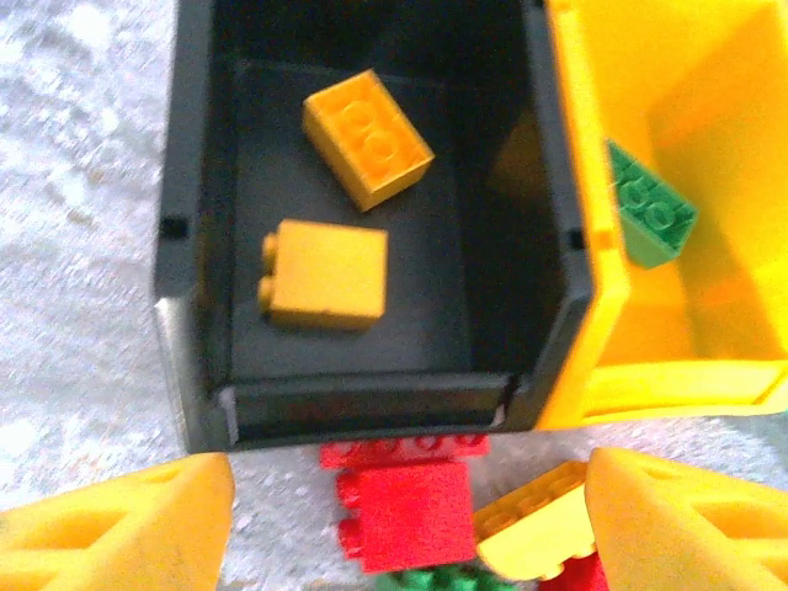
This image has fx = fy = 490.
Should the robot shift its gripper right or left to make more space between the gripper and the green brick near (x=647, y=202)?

Left

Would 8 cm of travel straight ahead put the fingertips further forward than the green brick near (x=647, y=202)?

No

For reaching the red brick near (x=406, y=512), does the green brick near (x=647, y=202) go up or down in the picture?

Down

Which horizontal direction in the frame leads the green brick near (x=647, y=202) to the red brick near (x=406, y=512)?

Left

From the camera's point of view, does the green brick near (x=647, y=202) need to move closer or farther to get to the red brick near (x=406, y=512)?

Closer

